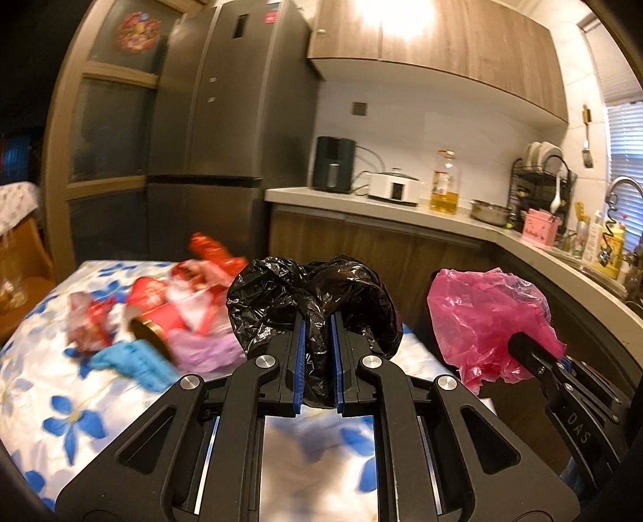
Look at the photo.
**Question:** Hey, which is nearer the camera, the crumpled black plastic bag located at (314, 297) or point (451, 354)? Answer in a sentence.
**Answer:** That would be the crumpled black plastic bag located at (314, 297).

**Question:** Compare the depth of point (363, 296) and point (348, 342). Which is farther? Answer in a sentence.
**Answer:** I'd go with point (363, 296).

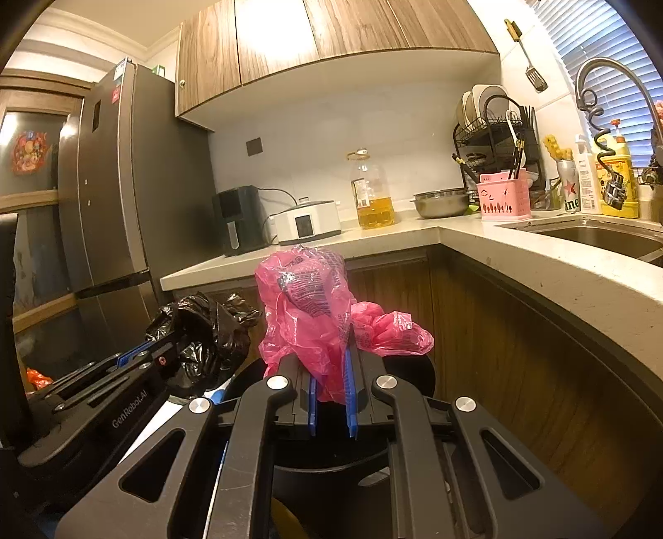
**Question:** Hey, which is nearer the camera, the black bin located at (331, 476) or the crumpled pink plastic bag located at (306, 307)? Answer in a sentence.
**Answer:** That would be the crumpled pink plastic bag.

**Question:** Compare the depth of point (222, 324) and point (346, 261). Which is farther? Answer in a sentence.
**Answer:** I'd go with point (346, 261).

